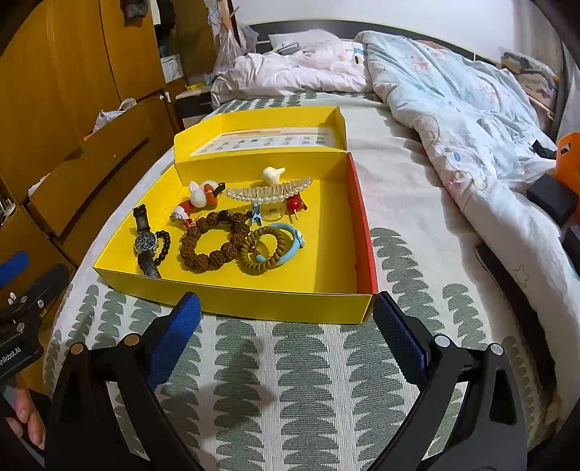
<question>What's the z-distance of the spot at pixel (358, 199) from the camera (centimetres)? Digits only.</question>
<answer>23.9</answer>
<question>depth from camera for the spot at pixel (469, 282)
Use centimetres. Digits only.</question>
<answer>21.0</answer>
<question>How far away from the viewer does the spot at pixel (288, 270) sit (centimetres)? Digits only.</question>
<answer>23.9</answer>
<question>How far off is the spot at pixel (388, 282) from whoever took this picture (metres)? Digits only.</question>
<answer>0.219</answer>
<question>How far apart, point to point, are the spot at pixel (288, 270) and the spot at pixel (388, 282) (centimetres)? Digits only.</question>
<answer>11.0</answer>
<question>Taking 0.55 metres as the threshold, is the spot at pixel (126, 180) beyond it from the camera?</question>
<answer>Yes</answer>
